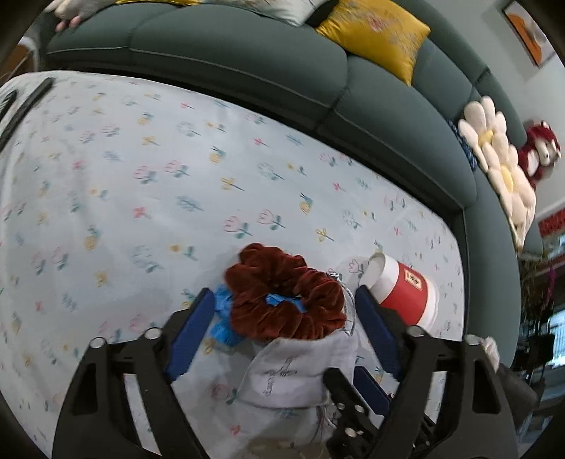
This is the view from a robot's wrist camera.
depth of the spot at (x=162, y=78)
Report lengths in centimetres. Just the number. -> 47.9
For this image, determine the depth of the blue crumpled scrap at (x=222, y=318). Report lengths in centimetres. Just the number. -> 13.7
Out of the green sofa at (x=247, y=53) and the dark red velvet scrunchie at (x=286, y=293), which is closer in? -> dark red velvet scrunchie
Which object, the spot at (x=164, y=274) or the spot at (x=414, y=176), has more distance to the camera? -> spot at (x=414, y=176)
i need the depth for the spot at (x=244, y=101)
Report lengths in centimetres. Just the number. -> 55.9
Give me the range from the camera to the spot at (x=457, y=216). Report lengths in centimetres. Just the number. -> 69.8
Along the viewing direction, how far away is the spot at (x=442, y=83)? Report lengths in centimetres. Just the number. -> 69.3
